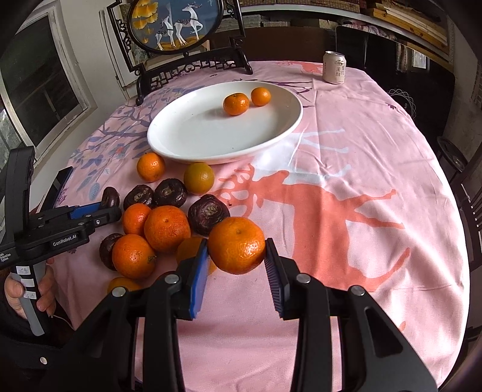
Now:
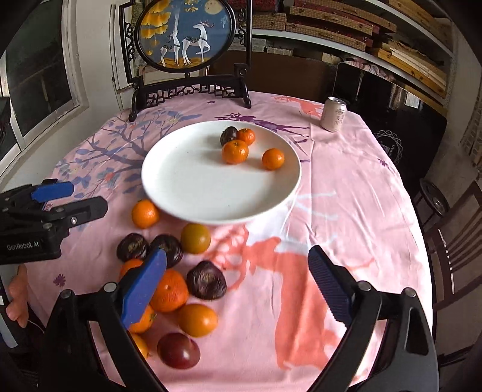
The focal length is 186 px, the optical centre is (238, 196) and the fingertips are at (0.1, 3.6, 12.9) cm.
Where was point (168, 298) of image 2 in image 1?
[165, 232]
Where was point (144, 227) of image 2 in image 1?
[151, 179]
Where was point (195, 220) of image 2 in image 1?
[196, 158]
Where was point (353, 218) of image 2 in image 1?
[365, 151]
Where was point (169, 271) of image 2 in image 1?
[168, 206]
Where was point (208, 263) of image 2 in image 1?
[211, 197]
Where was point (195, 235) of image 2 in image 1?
[197, 173]
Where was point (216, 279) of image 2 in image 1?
[219, 210]
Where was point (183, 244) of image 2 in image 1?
[186, 184]
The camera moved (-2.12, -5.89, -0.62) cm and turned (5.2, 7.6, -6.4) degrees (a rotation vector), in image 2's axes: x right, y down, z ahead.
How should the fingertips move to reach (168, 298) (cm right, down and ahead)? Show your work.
Same point in image 1: (165, 232)
Lens distortion: too large to triangulate
Estimated depth: about 14.5 cm
Right of the camera: about -6.5 cm
Down from the camera: about 9.5 cm
Offset = (right, down, depth) - fingertips = (-6.5, 9.5, 14.5) - (0.1, 3.6, 12.9) = (-6.6, 5.9, 1.6) cm
If I closed now, would that point be between the fingertips? no
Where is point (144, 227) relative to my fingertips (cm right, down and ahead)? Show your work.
Same point in image 1: (151, 179)
Lens distortion: too large to triangulate
Estimated depth: about 21.9 cm
Right of the camera: about -12.3 cm
Down from the camera: about 4.0 cm
Offset = (right, down, depth) - fingertips = (-12.3, 4.0, 21.9) - (0.1, 3.6, 12.9) = (-12.4, 0.4, 9.0) cm
If I closed now, would that point be between the fingertips? no
